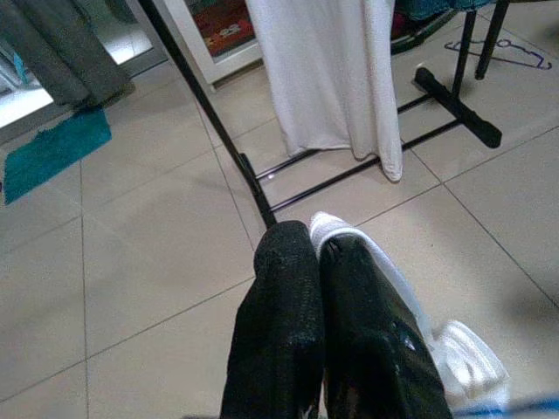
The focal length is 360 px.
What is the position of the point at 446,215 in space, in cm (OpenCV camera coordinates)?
(43.3, 1.0, 93.7)

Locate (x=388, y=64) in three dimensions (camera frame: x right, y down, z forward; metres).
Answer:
(0.224, -0.312, 0.751)

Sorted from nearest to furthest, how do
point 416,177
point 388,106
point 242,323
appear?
point 242,323
point 388,106
point 416,177

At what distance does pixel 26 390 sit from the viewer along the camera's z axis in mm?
973

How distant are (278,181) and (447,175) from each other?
0.490m

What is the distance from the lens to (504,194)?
36.49 inches

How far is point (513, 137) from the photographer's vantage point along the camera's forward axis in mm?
1001

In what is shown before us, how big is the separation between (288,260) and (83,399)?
1107 mm

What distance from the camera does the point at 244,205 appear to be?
1103 millimetres

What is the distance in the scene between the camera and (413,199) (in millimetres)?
980

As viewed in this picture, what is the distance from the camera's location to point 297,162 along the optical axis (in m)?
1.137

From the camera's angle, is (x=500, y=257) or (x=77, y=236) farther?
(x=77, y=236)

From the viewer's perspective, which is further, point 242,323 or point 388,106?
point 388,106

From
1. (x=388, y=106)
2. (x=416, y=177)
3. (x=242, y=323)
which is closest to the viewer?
(x=242, y=323)

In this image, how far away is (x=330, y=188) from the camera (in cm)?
106.2

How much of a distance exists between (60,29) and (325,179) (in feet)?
3.411

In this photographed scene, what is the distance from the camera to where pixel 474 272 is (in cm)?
85.6

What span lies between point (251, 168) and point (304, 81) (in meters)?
0.359

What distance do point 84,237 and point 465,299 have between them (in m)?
1.149

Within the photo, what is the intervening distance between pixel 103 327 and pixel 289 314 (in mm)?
1121

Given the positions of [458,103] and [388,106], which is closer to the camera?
[388,106]

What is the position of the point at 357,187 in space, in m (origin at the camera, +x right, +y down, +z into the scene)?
(0.220, -0.070, 1.042)

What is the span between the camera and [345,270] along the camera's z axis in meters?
0.072
